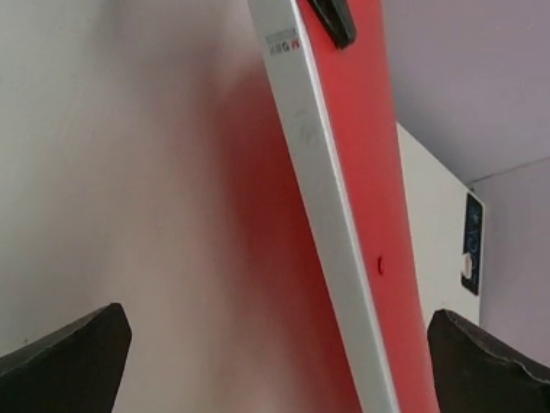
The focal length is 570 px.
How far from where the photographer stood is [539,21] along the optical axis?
45.3cm

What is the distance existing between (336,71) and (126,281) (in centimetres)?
16.6

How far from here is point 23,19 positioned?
0.31 m

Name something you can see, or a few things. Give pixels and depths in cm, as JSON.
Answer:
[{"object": "red folder", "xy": [329, 192], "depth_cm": 19.6}]

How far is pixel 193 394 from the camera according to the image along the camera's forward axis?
0.32 m

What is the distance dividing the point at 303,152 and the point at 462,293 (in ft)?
1.33

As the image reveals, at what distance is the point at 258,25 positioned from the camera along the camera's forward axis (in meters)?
0.19

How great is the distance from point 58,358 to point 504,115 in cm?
52.7

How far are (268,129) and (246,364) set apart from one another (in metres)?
0.17

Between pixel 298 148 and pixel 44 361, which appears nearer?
pixel 44 361

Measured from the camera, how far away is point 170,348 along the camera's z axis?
1.029ft

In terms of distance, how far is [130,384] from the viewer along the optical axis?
0.29 meters

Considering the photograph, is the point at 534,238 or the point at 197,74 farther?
the point at 534,238

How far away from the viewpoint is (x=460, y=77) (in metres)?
0.52

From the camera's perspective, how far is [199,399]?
317 millimetres

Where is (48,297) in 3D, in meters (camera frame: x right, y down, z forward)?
(-0.110, 0.045, 0.277)

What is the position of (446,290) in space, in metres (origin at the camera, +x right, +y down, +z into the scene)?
(0.163, 0.080, 0.527)

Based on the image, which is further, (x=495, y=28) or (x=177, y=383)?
(x=495, y=28)
